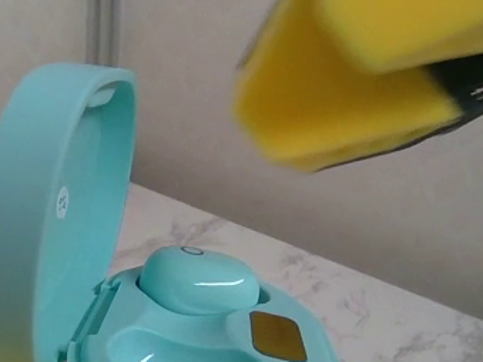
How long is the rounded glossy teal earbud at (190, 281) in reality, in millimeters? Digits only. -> 20
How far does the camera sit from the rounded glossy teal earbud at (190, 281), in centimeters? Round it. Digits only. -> 9
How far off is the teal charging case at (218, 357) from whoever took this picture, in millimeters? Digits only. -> 80
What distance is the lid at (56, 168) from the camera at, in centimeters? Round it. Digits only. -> 6
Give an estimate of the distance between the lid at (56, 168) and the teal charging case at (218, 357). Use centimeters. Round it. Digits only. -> 4
